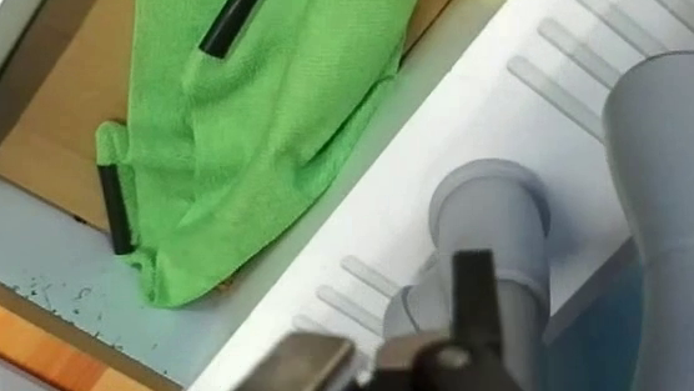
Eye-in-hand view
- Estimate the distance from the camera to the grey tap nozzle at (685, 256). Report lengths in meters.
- Roughly 0.176 m from the viewpoint.
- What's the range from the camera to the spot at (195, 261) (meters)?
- 0.462 m or so.
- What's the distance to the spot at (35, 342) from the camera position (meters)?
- 0.424 m or so.
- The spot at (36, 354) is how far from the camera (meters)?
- Looks like 0.425 m.
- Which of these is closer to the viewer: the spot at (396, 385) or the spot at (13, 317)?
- I'd say the spot at (396, 385).
